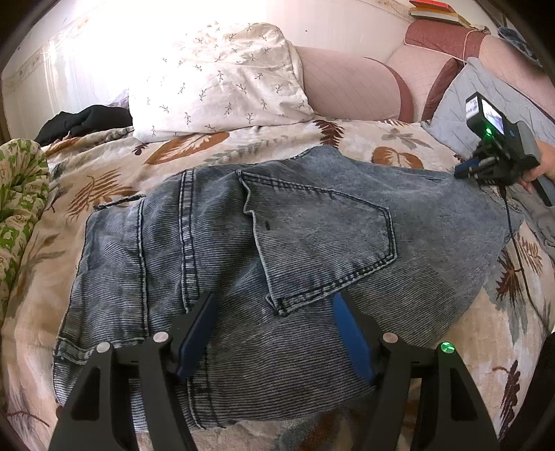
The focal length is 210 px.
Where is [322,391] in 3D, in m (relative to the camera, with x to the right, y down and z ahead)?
(0.023, 0.073, 0.081)

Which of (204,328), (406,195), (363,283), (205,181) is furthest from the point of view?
(406,195)

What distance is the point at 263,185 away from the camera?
0.168m

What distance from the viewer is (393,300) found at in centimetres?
11.3

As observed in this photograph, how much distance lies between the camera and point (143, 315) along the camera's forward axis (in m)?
0.101

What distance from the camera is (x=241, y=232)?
13.6 centimetres

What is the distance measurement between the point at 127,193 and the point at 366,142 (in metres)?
0.403

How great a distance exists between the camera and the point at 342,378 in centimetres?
8.5

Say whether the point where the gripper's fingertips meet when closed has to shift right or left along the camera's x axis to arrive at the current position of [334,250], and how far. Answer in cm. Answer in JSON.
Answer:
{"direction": "right", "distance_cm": 4.0}

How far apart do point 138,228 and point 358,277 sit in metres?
0.155

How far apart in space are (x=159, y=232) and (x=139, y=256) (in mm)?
22

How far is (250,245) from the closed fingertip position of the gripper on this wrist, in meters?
0.034

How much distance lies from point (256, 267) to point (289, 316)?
36 millimetres

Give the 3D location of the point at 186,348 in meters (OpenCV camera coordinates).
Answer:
(-0.032, 0.041, 0.067)

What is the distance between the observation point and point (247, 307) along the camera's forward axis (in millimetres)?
113

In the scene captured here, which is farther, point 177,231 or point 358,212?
point 358,212

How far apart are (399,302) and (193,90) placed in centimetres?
42.5

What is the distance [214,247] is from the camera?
12.6cm

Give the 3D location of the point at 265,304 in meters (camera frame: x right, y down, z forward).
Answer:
(-0.004, 0.036, 0.113)

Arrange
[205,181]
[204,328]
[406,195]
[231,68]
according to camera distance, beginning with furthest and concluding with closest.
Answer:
[231,68] → [406,195] → [205,181] → [204,328]

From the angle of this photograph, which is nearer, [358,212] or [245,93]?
[358,212]

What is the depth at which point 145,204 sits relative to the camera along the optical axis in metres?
0.145

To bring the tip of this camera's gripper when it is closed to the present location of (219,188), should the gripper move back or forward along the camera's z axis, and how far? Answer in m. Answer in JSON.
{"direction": "forward", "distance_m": 0.023}

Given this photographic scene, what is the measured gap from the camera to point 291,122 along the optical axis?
38.3cm

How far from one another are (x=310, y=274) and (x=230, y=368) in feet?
0.223

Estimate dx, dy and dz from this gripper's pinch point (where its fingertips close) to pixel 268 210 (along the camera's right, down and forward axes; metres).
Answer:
(-0.003, -0.056, 0.024)

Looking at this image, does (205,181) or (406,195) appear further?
(406,195)
